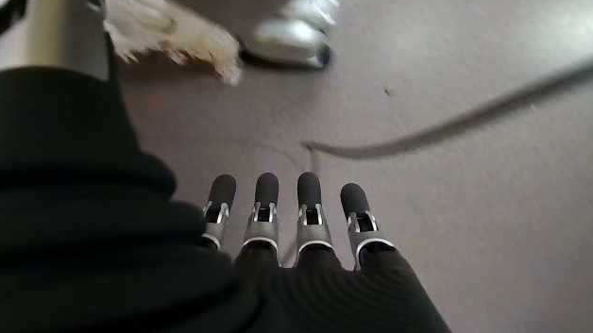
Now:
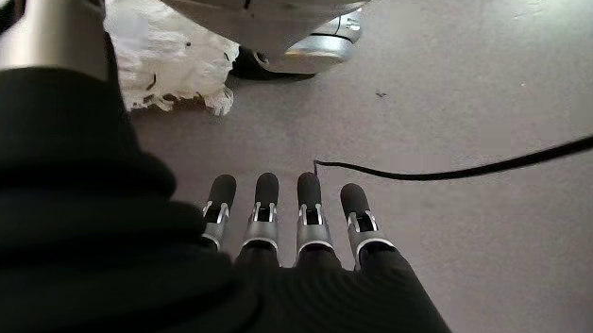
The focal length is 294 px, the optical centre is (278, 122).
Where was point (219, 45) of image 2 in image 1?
hidden
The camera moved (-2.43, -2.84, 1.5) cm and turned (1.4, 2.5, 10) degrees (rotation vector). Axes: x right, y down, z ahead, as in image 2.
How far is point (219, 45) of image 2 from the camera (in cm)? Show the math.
In image 1: hidden, so can't triangulate
Depth by eye ≈ 48.1 cm
